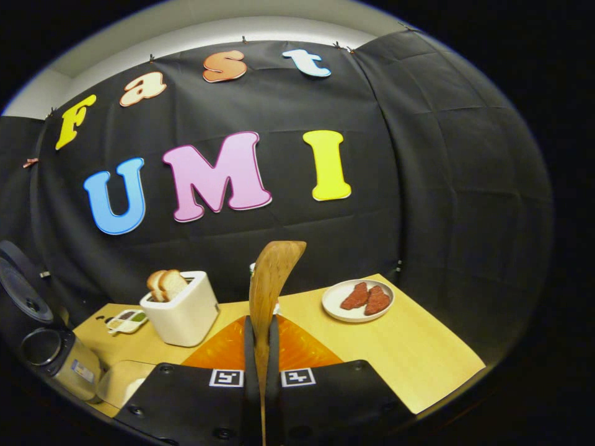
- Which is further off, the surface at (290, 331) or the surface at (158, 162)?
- the surface at (158, 162)
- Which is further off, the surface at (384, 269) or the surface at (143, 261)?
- the surface at (384, 269)
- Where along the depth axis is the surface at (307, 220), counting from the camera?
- approximately 72.4 centimetres
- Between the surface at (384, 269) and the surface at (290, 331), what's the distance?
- approximately 86.5 centimetres
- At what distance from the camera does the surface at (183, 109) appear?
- approximately 56.2 centimetres
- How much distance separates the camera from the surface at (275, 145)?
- approximately 66.8 centimetres
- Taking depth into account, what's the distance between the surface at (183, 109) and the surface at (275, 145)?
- approximately 41.7 centimetres
